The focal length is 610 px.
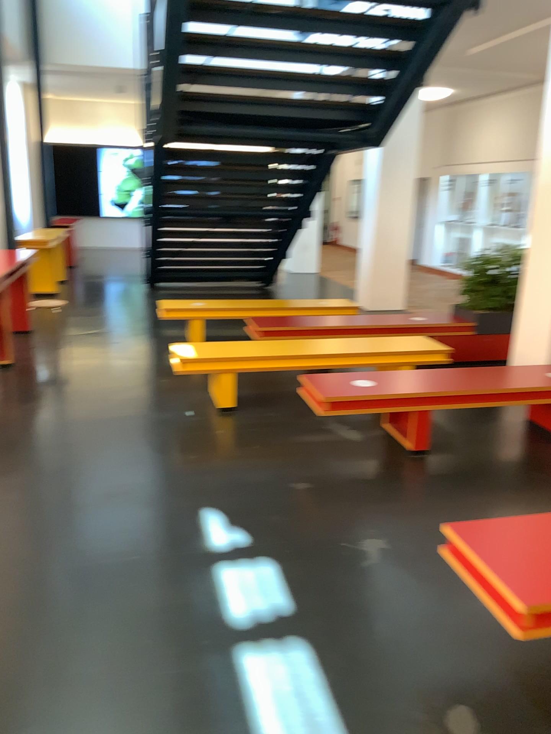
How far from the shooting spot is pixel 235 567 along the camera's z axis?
8.96 feet

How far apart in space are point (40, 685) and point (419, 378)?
290cm

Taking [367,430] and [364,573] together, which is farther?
[367,430]

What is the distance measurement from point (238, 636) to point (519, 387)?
2.68 metres

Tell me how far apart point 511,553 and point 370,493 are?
1.41m

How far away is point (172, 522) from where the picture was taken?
3096mm

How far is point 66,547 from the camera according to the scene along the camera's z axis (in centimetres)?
284

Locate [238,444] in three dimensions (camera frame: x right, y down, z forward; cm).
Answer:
(-24, 57, 407)

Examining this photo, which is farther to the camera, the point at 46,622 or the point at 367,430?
the point at 367,430

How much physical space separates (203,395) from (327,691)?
3068mm

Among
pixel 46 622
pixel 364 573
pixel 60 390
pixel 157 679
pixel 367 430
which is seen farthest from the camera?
pixel 60 390

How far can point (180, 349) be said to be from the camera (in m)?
4.77

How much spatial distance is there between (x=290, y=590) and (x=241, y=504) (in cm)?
78

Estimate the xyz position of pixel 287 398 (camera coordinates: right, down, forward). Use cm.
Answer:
(10, 32, 497)

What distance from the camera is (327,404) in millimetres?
3801

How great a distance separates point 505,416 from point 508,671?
2.76 m

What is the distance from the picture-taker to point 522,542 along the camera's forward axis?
2139 mm

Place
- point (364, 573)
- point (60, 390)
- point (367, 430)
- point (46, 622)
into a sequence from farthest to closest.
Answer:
1. point (60, 390)
2. point (367, 430)
3. point (364, 573)
4. point (46, 622)

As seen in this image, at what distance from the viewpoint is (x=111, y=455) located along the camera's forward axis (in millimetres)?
3832

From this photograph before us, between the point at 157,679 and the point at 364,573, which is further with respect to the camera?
the point at 364,573

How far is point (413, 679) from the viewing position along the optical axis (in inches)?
84.0

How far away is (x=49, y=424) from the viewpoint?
428 centimetres

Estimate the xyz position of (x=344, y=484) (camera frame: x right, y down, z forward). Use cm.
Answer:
(41, 74, 357)
